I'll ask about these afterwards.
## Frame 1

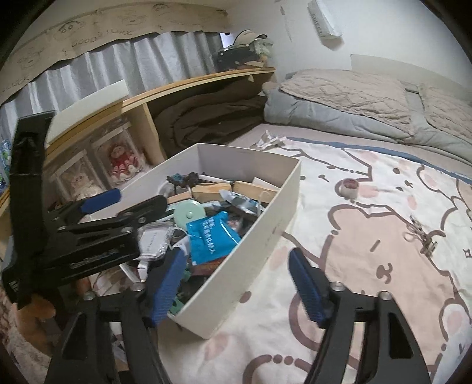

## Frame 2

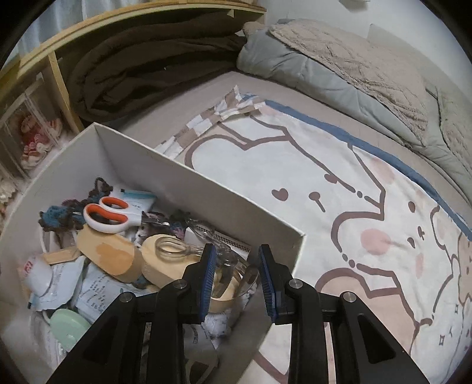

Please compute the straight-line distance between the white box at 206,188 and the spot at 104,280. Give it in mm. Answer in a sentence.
I'd say 132 millimetres.
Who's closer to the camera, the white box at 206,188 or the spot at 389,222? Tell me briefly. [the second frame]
Closer: the white box at 206,188
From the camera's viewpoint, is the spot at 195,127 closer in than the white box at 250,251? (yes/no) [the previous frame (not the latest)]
No.
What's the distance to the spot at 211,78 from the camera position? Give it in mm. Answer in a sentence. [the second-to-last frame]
I'd estimate 653 millimetres.
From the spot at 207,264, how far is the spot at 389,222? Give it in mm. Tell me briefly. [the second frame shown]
Just about 315 millimetres.
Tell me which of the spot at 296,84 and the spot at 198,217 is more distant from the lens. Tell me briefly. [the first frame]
The spot at 296,84, I'd say.
